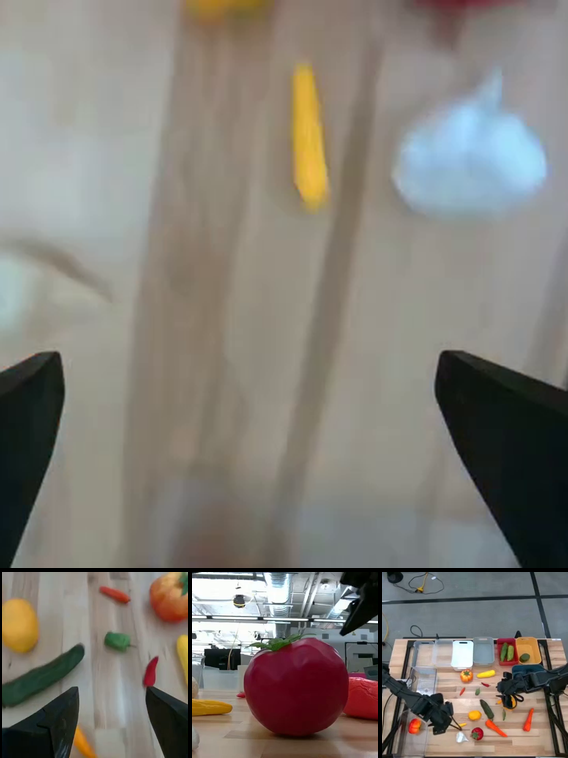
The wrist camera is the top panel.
Operator: Could you check which is nearer to the camera, point (x=453, y=152) or point (x=548, y=70)?
a. point (x=453, y=152) b. point (x=548, y=70)
Robot: a
Operator: In terms of depth, which comes first from the camera: point (x=319, y=543) or the yellow chili at pixel (x=306, y=134)?
a. point (x=319, y=543) b. the yellow chili at pixel (x=306, y=134)
Robot: b
Operator: For this image, is point (x=491, y=273) less than 20 in away from the camera?
a. No b. Yes
Robot: b
Operator: Between point (x=411, y=173) and point (x=350, y=518), how much farther out is the latter?
a. 4.4 in b. 2.2 in c. 8.9 in
Robot: b
